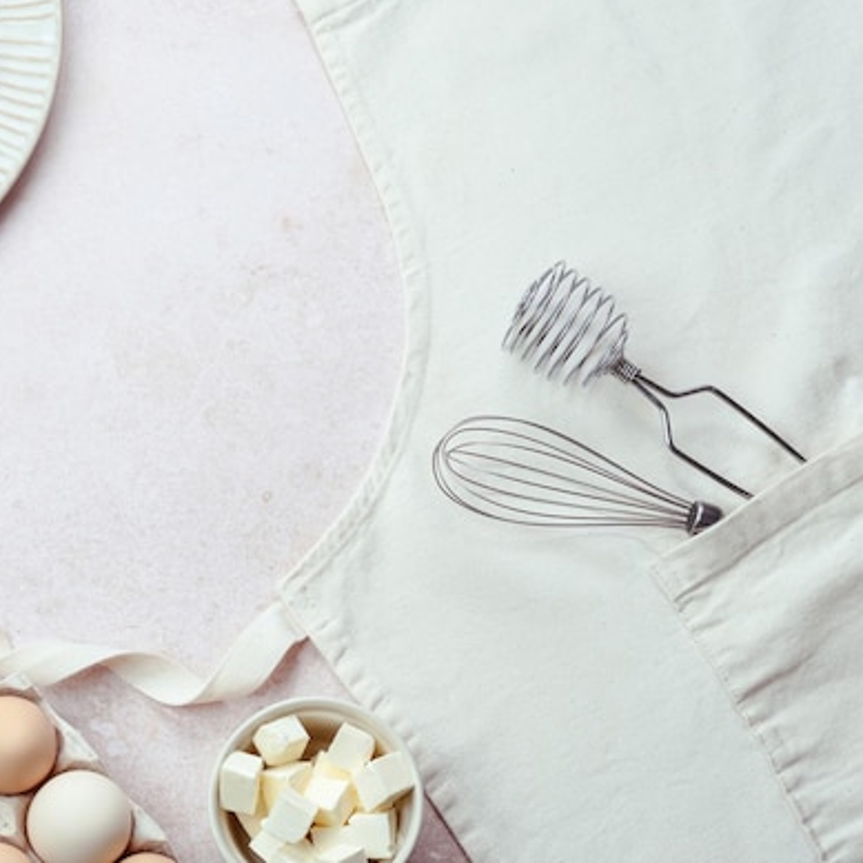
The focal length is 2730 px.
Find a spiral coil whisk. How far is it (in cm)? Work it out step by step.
Position in the image: (600, 349)
Endpoints: (522, 298), (801, 460)
Apparent size = √((801 − 522)² + (460 − 298)²) = 323 px
True size ≈ 14.9 cm
Distance = focal length × true size / apparent size = 2730 × 14.9 / 323 = 125.9 cm
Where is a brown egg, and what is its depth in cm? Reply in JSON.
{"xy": [7, 744], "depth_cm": 118.9}
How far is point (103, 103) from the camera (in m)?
1.292
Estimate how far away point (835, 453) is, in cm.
123.5
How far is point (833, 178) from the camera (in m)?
1.270
